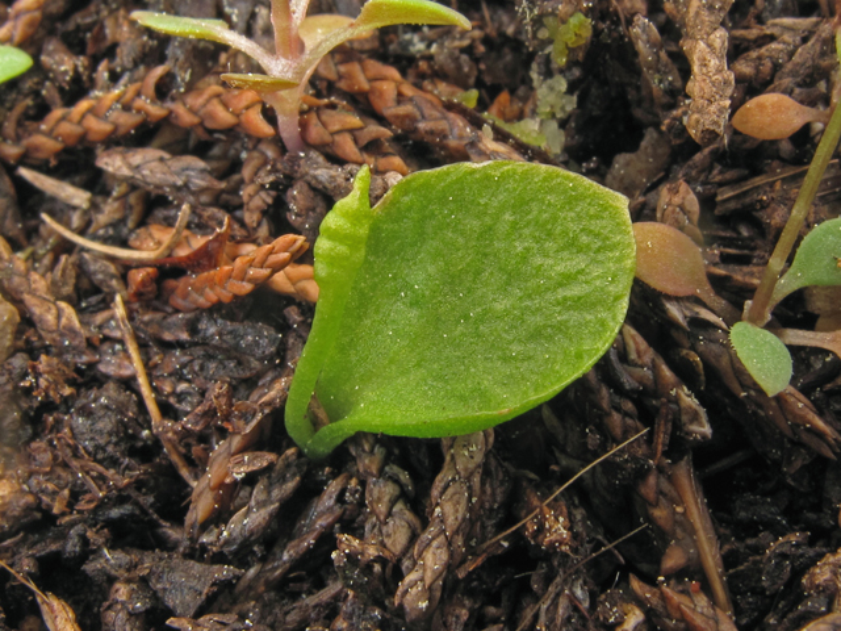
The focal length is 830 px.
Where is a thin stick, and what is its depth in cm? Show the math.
Pixel: (150, 393)
Opposite edges: (114, 296), (191, 487)
Apparent size = √((191 − 114)² + (487 − 296)²) = 206 px
Physical size ≈ 1.1 cm
Distance = focal length × physical size ÷ apparent size = 830 × 1.1 ÷ 206 = 4.4 cm
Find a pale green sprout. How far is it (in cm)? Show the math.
Pixel: (459, 301)
Opposite edges: (288, 398), (627, 207)
Apparent size = √((627 − 288)² + (398 − 207)²) = 389 px
Physical size ≈ 1.8 cm
Distance = focal length × physical size ÷ apparent size = 830 × 1.8 ÷ 389 = 3.8 cm
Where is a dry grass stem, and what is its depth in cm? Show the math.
Pixel: (557, 492)
Opposite edges: (468, 561), (647, 427)
Apparent size = √((647 − 468)² + (561 − 427)²) = 224 px
Physical size ≈ 1.1 cm
Distance = focal length × physical size ÷ apparent size = 830 × 1.1 ÷ 224 = 4.1 cm
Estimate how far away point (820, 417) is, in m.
0.042
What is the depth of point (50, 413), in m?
0.045
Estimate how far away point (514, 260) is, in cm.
3.8
